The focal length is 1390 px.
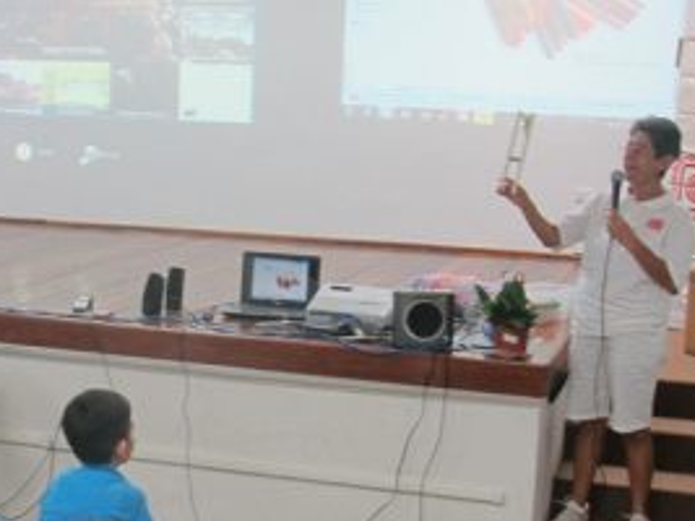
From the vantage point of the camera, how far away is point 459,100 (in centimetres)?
898

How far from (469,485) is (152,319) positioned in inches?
52.5

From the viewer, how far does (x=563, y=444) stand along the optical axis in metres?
5.33

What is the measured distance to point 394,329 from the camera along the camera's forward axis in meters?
4.72

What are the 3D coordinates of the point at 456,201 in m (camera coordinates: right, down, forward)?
(0.69, -0.37, 9.06)

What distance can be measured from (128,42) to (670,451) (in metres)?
5.59

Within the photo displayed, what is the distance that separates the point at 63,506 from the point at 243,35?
6.51 m

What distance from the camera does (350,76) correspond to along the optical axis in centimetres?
920

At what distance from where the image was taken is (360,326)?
487 cm

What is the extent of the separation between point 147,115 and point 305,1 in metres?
1.38

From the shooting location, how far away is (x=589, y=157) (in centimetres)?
878

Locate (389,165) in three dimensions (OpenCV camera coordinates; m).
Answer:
(0.26, -0.61, 9.19)

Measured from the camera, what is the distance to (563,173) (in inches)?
349

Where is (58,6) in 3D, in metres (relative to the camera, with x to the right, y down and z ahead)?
(-2.03, -1.79, 9.75)

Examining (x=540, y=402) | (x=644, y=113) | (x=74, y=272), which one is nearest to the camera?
(x=540, y=402)

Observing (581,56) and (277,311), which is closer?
(277,311)

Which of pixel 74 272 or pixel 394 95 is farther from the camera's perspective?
pixel 394 95

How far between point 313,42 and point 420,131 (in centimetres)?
92

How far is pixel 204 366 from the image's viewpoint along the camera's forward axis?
4879 mm

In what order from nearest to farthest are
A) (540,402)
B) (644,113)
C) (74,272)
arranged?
(540,402)
(74,272)
(644,113)

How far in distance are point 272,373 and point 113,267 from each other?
3090mm

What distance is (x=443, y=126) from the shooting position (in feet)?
29.6

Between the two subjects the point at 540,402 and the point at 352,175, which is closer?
the point at 540,402
